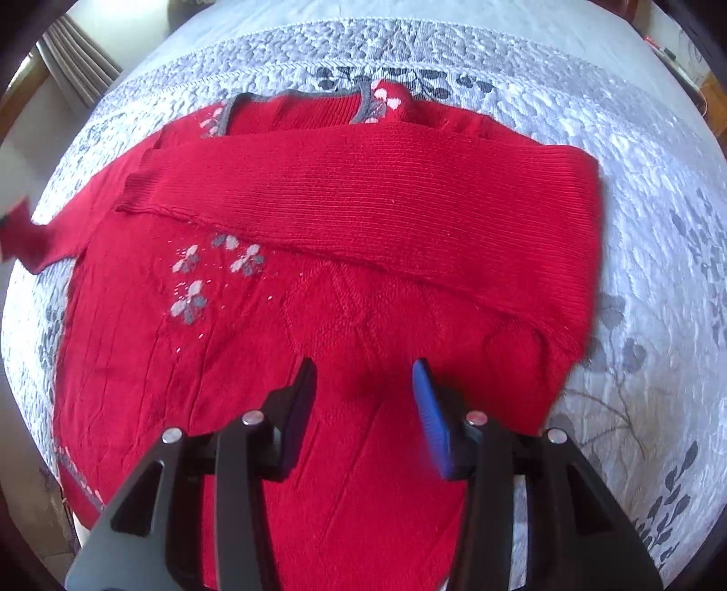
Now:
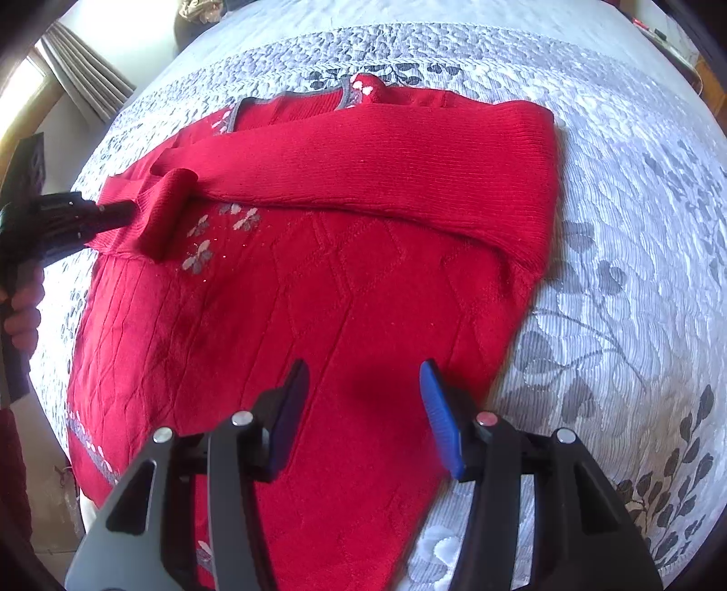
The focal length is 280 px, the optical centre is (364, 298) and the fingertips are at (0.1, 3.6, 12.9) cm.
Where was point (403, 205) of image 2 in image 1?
[444, 270]
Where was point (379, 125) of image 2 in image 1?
[411, 154]
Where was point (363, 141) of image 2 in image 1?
[392, 173]
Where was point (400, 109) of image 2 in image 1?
[434, 134]
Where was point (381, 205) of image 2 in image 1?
[419, 267]
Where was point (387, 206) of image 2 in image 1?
[426, 269]
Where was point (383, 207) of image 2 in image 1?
[421, 270]
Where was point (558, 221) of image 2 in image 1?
[594, 293]
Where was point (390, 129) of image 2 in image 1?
[425, 161]
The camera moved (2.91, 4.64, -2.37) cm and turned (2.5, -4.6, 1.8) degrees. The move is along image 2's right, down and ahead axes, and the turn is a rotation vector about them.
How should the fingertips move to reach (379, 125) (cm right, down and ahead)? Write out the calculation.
In image 1: (411, 154)
Lens distortion: large, but it mostly cancels out here
Without the rotation = (411, 154) rotated by (-2.5, 4.6, -1.8) degrees = (429, 165)
Shift in x = 429 − 379 = 50 px
Pixels from centre = 429 − 364 = 65 px
Depth = (focal length × move right − pixels from centre × move ahead) / shift = (280 × 2.91 − 65 × (-2.37)) / 50 = (814.8 − (-154.05)) / 50 = 968.85 / 50 = 19.4 cm
Right of the camera ≈ 1.2 cm
Down from the camera ≈ -13.9 cm
From the fingertips = (right, down, depth) − fingertips = (1.2, -13.9, 19.4) − (0.1, 3.6, 12.9) = (1.1, -17.5, 6.5) cm
If I closed now, would that point be between the fingertips? no
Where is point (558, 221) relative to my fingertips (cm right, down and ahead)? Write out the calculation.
In image 1: (594, 293)
Lens distortion: too large to triangulate
Depth by eye ≈ 14.1 cm
Right of the camera ≈ 12.3 cm
Down from the camera ≈ -4.9 cm
From the fingertips = (right, down, depth) − fingertips = (12.3, -4.9, 14.1) − (0.1, 3.6, 12.9) = (12.2, -8.5, 1.2) cm
If I closed now, would that point be between the fingertips? no
